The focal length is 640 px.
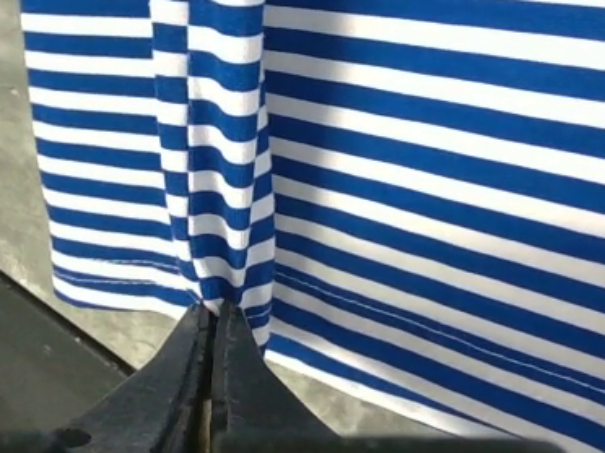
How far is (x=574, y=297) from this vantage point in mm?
128

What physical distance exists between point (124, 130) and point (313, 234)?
0.058 metres

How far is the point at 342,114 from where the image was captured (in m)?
0.136

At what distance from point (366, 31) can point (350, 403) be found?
0.310 feet

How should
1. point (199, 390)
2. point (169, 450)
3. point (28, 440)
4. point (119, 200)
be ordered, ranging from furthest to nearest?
point (119, 200) → point (199, 390) → point (169, 450) → point (28, 440)

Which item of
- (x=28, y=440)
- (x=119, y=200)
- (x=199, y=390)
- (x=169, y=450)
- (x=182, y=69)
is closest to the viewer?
(x=28, y=440)

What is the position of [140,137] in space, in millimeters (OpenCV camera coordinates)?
(-42, -23, 164)

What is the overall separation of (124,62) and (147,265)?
5.7 centimetres

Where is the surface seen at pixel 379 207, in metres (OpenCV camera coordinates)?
(0.016, -0.004, 0.141)

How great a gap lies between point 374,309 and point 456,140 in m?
0.045

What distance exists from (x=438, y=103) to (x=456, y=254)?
3.2 centimetres

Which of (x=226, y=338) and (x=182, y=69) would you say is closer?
(x=226, y=338)

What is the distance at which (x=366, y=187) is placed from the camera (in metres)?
0.140

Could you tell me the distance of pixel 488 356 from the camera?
0.142 m

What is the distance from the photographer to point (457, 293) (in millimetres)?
140

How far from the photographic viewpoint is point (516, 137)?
122 mm

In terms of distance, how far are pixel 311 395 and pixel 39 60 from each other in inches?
4.62

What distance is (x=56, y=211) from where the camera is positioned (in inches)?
7.24

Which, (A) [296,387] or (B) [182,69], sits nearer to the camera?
(B) [182,69]

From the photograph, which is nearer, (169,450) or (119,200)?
(169,450)

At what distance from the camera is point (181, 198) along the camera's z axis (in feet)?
0.484

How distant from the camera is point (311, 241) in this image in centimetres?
15.2

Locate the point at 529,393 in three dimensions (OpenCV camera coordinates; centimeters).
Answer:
(4.8, 3.6, 14.0)
